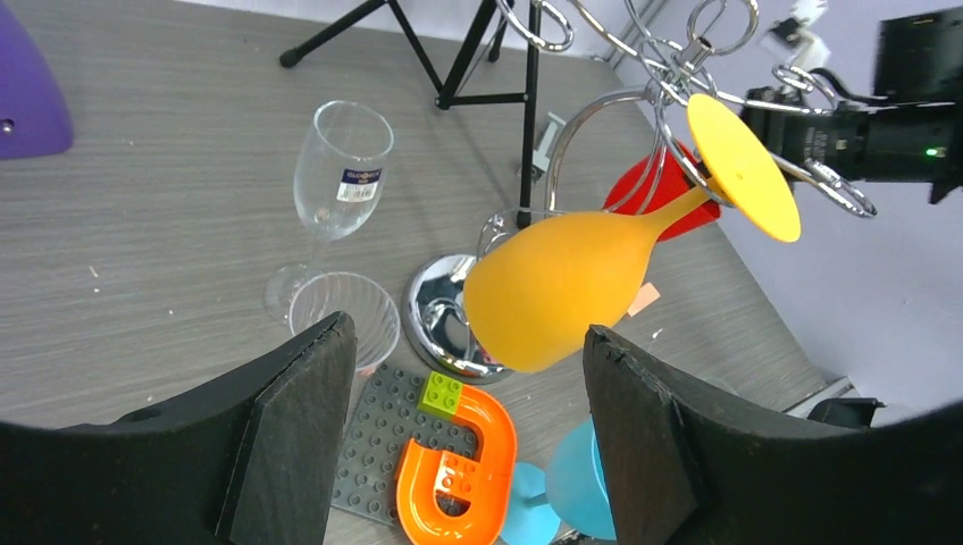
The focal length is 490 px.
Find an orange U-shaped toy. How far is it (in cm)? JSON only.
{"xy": [436, 471], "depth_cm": 40.1}
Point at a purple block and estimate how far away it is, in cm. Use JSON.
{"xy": [34, 116], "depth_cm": 39.8}
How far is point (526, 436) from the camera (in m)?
0.480
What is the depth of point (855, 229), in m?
0.716
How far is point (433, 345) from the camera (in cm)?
46.9
